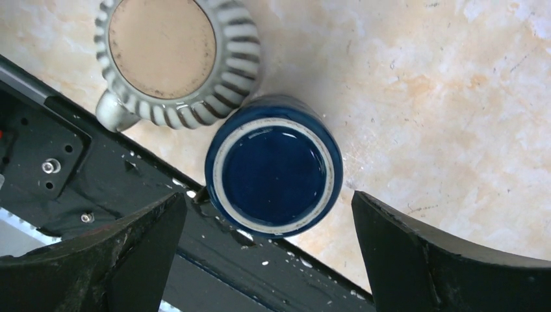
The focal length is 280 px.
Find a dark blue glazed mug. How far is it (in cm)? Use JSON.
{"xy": [274, 160], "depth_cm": 15.9}
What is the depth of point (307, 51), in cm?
22.4
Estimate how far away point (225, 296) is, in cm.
27.6
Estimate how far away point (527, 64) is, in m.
0.23
